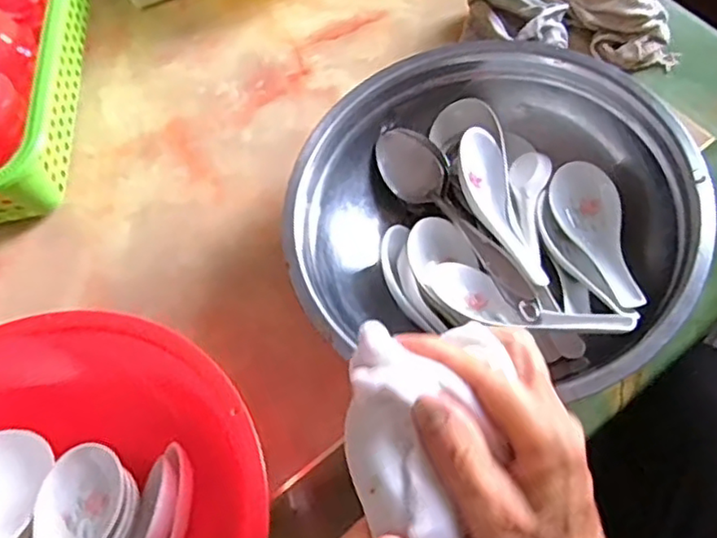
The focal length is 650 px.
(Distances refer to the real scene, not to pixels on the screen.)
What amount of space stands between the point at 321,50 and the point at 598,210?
0.29m

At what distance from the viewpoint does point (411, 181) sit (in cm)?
45.9

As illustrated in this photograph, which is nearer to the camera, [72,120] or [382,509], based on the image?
[382,509]

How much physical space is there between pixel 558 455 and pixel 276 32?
469 millimetres

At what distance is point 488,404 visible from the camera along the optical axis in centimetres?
26.4

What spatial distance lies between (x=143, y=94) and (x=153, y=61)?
37mm

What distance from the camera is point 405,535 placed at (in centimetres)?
25.7

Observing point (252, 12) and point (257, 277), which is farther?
point (252, 12)

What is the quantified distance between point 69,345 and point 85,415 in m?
0.04

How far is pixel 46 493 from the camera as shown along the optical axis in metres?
0.40

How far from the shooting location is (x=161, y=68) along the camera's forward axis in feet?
1.96

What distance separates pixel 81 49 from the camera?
605 millimetres

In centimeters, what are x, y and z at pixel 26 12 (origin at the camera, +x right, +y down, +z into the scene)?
(-25.5, -20.2, 55.4)

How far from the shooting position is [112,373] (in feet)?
1.34

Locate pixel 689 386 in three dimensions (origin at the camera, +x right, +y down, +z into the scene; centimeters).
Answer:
(24.8, 8.8, 45.3)

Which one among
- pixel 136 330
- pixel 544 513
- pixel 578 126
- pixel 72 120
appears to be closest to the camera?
pixel 544 513

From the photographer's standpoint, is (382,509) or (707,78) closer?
(382,509)

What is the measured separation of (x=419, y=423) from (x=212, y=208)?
315 mm

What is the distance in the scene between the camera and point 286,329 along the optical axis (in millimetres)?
465

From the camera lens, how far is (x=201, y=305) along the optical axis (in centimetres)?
48.7

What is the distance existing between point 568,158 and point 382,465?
0.29 metres

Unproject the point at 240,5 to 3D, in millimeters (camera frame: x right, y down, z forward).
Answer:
(-104, -244, 619)

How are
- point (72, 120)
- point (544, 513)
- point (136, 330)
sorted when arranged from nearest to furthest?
point (544, 513)
point (136, 330)
point (72, 120)
